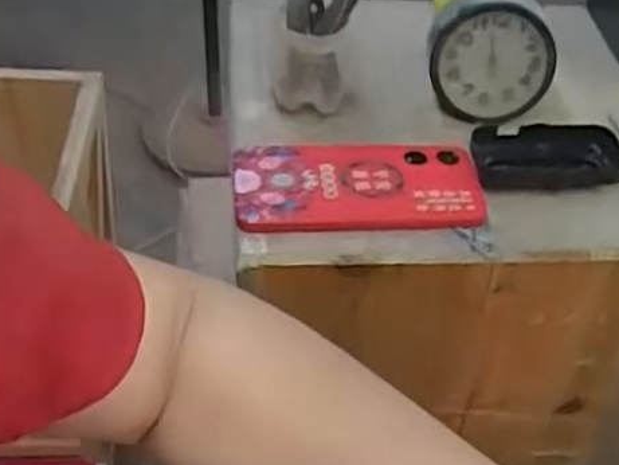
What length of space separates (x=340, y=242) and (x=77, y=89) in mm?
536

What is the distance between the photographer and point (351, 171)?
56.2 centimetres

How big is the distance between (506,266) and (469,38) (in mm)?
185

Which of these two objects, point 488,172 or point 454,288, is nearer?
point 454,288

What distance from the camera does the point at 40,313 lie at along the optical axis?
0.768 ft

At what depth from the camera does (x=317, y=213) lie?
540 mm

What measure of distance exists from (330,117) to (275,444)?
1.193 ft

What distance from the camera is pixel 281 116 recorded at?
63.3 cm

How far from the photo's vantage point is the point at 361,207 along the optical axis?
544 millimetres

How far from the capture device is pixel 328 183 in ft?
1.82

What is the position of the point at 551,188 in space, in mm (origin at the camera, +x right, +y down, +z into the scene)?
(177, -32, 586)

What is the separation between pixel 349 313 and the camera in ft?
1.69

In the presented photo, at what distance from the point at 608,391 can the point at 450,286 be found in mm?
208

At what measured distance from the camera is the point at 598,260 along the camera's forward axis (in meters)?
0.51

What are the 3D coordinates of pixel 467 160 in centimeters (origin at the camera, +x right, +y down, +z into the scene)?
(11.4, -5.1, 57.8)

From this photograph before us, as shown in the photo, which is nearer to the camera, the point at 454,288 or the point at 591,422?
the point at 454,288

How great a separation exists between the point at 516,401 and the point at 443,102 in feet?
0.78

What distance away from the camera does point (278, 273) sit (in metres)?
0.50

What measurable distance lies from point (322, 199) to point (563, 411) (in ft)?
0.85

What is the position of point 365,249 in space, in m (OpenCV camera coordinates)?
(0.037, 0.011, 0.516)
